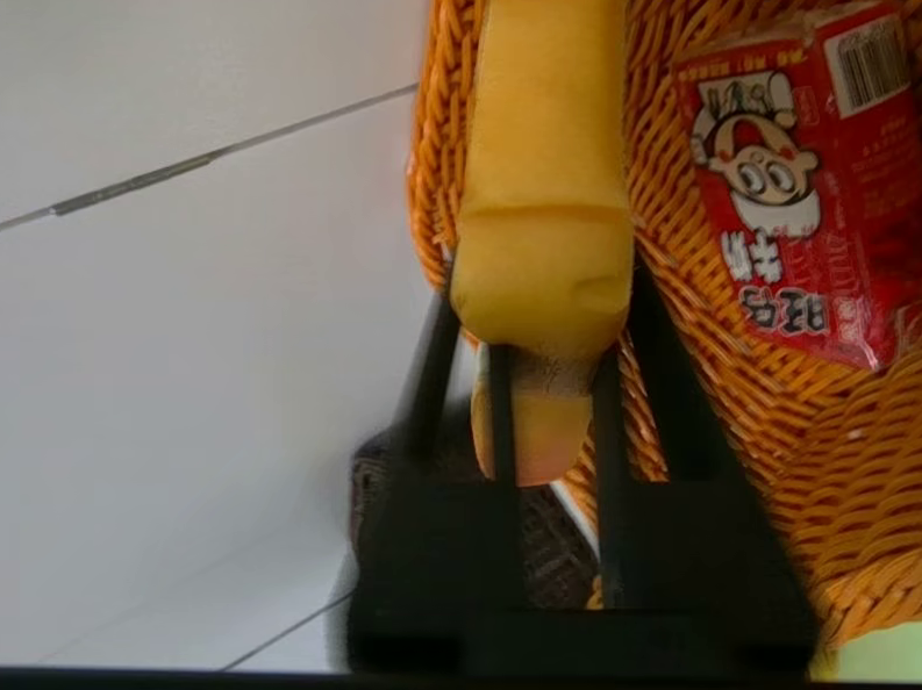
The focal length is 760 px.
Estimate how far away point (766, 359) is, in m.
0.26
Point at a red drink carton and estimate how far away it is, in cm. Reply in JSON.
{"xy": [794, 93], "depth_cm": 17.3}
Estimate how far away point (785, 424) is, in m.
0.26
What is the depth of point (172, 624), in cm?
62.2
